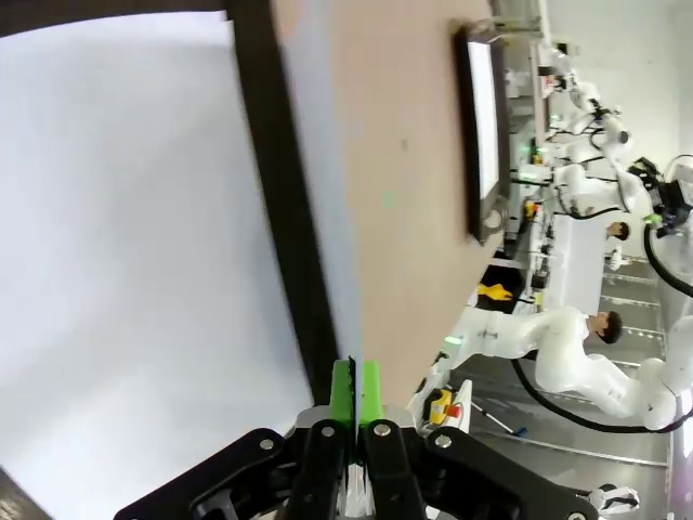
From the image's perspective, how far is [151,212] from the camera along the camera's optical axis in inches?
7.11

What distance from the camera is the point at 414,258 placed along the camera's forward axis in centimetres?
48.1

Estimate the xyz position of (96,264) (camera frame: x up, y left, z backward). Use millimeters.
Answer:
(-1, 116, -159)

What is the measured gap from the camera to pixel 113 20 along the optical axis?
0.138 metres

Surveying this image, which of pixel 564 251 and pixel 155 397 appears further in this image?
pixel 564 251

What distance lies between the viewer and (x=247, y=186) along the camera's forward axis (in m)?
0.233

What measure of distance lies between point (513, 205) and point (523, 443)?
2.575 metres

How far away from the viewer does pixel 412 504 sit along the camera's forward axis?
0.075 metres

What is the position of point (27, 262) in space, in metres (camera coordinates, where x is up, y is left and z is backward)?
(0.000, 0.136, -0.128)

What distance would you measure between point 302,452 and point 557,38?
5530 mm

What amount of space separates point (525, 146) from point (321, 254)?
2382 millimetres

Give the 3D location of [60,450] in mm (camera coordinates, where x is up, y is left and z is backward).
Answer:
(-93, 142, -142)

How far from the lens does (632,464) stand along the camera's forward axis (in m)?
2.687

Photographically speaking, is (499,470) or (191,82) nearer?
(499,470)

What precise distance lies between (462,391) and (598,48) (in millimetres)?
4890

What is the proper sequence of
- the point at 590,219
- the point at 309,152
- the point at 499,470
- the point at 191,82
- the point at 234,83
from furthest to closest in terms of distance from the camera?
the point at 590,219 → the point at 309,152 → the point at 234,83 → the point at 191,82 → the point at 499,470

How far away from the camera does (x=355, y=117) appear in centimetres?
33.3

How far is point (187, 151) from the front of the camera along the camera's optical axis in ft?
0.635

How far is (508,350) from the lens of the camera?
895 millimetres

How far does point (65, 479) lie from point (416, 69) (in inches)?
19.64

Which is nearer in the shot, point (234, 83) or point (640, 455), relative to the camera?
point (234, 83)

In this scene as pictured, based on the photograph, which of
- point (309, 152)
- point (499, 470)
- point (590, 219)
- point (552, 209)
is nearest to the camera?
point (499, 470)

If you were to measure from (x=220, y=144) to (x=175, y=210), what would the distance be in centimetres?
4.8
